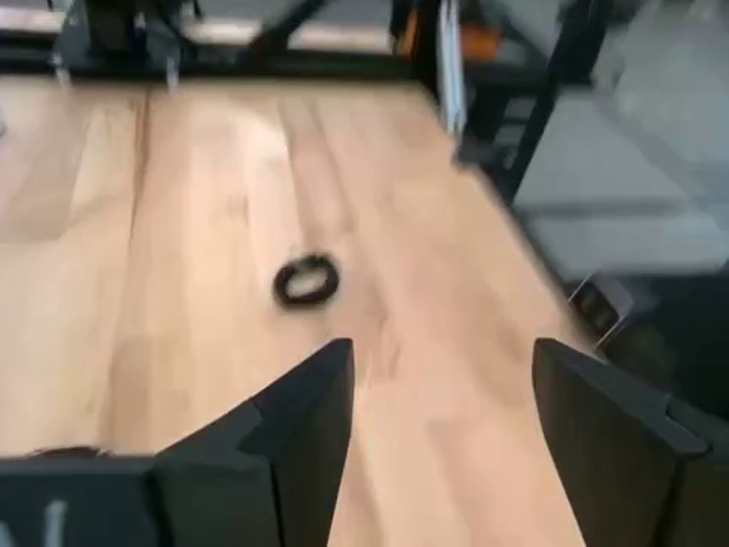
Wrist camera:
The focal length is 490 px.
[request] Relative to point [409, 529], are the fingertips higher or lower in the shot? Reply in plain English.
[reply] The fingertips are higher in the shot.
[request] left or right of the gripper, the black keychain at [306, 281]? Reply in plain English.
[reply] In this image, the black keychain at [306, 281] sits on the gripper's left.
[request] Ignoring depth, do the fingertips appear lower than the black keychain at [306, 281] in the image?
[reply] Yes.
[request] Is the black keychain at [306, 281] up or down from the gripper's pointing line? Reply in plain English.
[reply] In gripper coordinates, pointing straight at the black keychain at [306, 281] requires the gripper to move down.
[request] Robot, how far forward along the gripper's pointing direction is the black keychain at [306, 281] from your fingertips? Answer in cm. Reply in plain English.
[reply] Measured along the approach axis, the fingertips are short of the black keychain at [306, 281] by 25.8 cm.
